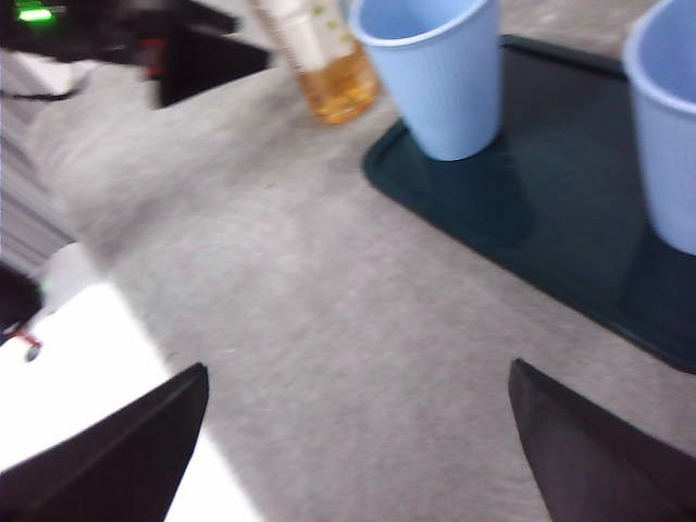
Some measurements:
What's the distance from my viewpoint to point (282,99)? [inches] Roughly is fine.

Estimated at 19 in.

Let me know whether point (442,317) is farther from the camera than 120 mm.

Yes

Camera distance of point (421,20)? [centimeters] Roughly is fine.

That's 31 cm.

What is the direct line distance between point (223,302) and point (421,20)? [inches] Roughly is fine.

My estimate is 9 in.

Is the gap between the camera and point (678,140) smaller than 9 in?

Yes

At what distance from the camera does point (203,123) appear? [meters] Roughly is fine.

It's about 0.51 m away.

